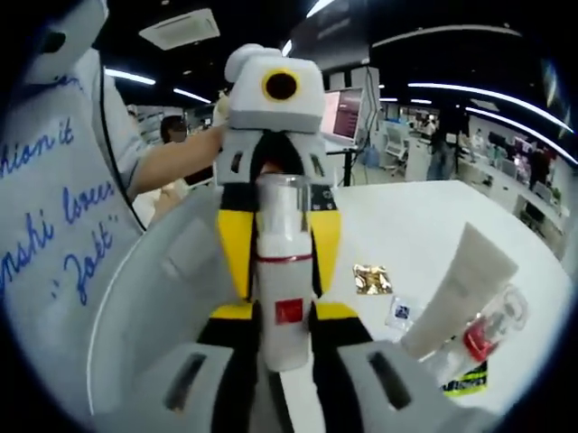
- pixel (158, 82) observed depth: 294.0 centimetres
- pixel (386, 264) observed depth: 31.4 centimetres
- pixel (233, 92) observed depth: 12.1 centimetres
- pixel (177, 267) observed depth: 19.3 centimetres
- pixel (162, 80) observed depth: 295.4 centimetres
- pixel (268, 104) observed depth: 12.3 centimetres
